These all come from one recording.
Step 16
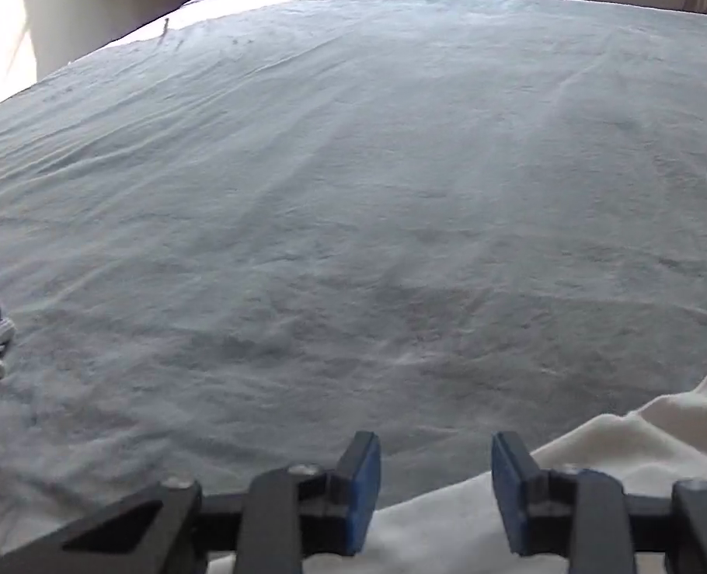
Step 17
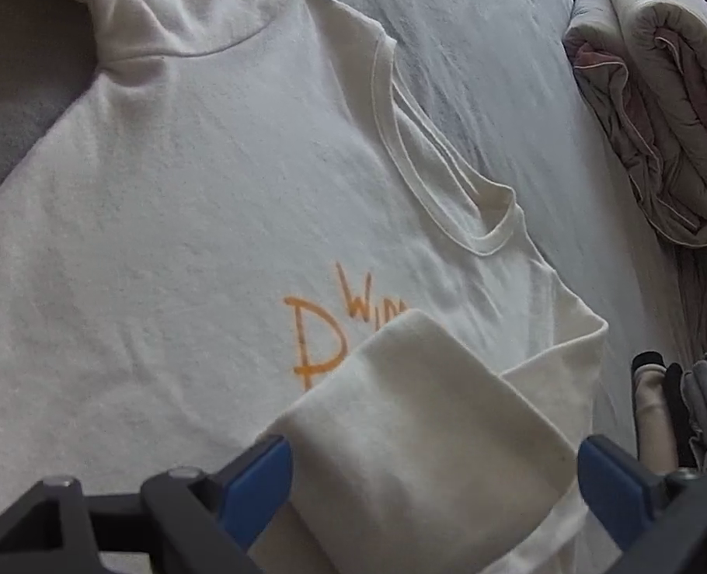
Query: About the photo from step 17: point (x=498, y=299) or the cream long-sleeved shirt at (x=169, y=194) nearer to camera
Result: the cream long-sleeved shirt at (x=169, y=194)
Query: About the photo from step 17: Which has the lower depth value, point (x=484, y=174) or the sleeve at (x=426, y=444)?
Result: the sleeve at (x=426, y=444)
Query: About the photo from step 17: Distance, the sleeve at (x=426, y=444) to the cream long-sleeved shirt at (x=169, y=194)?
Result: about 4.5 inches
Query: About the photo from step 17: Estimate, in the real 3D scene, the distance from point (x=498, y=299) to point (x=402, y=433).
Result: about 8.0 inches
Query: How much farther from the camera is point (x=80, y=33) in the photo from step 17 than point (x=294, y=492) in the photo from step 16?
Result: 2.9 inches
